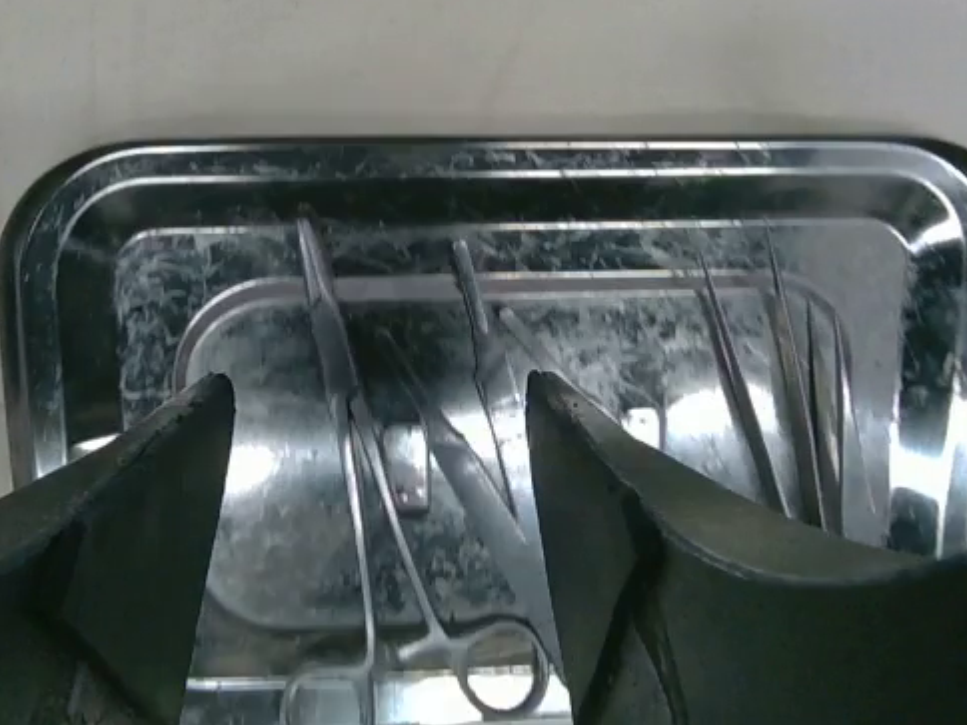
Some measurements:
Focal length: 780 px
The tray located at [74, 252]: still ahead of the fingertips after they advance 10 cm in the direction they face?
nope

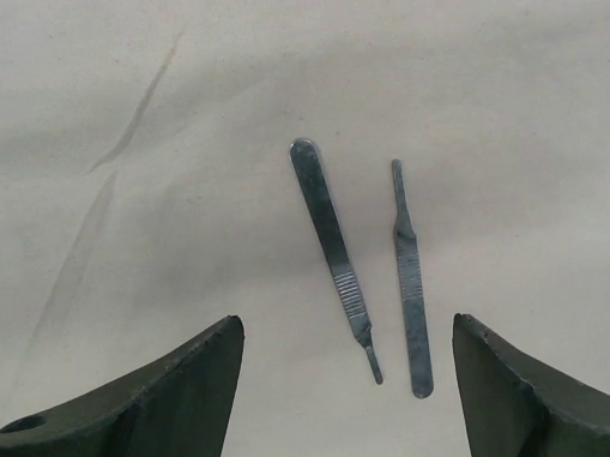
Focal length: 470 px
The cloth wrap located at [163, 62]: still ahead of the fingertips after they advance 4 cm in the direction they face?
yep

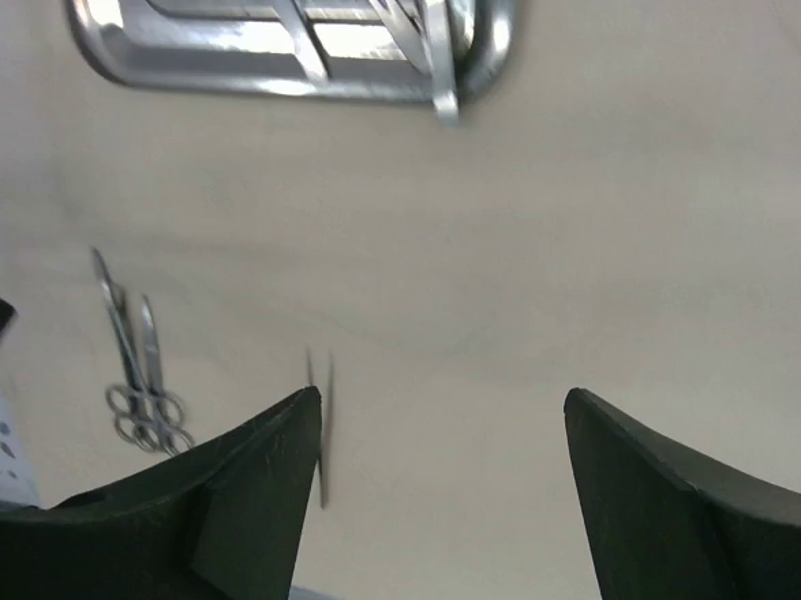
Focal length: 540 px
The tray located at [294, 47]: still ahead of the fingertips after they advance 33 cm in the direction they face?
nope

